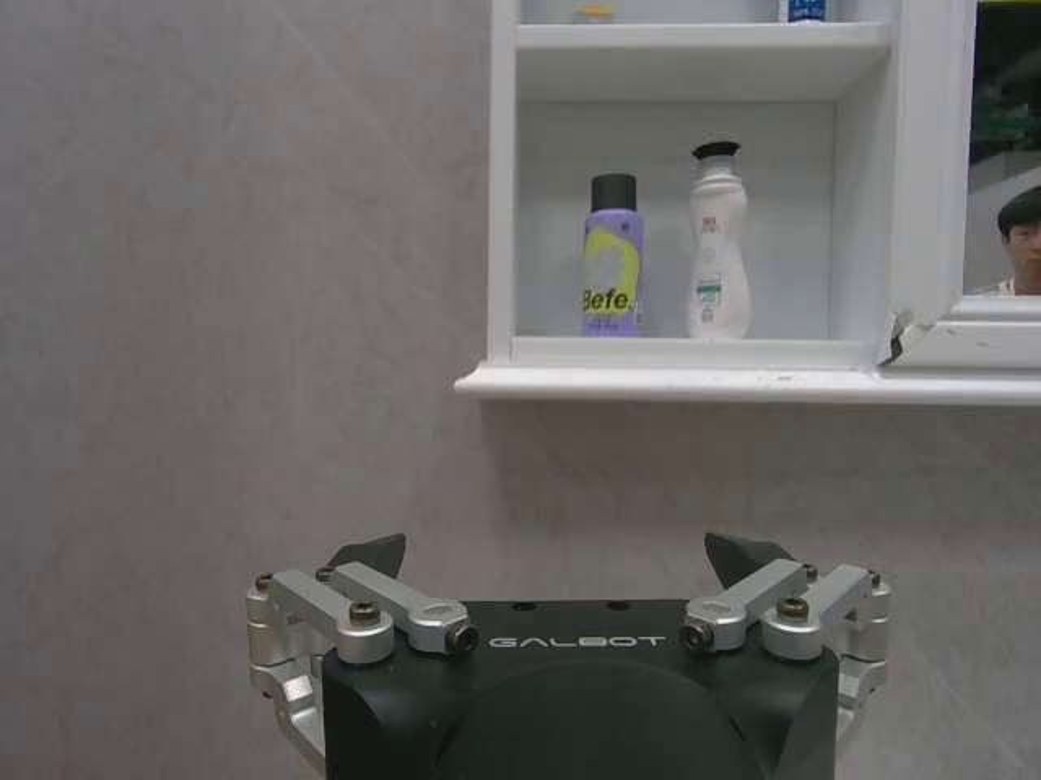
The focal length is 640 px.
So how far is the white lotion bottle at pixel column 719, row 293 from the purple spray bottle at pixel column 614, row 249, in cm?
8.5 cm
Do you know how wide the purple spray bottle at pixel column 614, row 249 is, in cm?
4.3 cm
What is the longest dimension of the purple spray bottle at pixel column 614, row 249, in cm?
11.9 cm
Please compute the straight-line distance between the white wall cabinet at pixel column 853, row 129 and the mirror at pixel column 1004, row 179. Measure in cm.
11.1 cm
